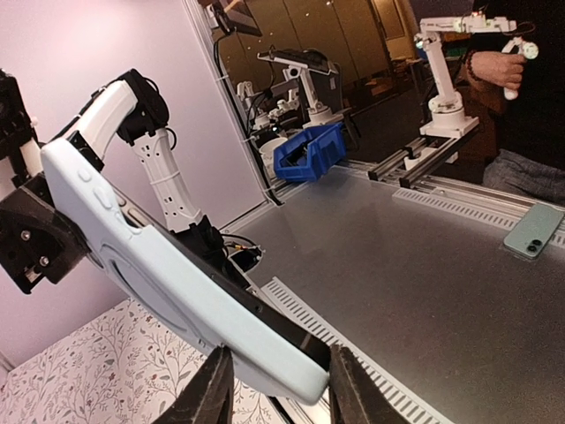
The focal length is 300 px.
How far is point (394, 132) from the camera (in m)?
3.100
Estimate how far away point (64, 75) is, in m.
0.555
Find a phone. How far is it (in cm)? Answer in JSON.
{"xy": [531, 236], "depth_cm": 37.7}
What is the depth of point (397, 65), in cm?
410.3
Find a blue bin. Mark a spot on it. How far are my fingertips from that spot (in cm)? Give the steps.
Where the fingertips would meet: at (280, 360), depth ≈ 9.4 cm
Blue bin: at (306, 156), depth ≈ 93.0 cm
Ahead = object depth - fingertip depth = 93.0 - 9.4 = 83.6 cm
Right of the fingertips ≈ 8.5 cm
Down from the fingertips ≈ -21.1 cm
Straight-line distance = √(ahead² + right² + down²) = √(83.6² + 8.5² + (-21.1)²) = 86.6 cm
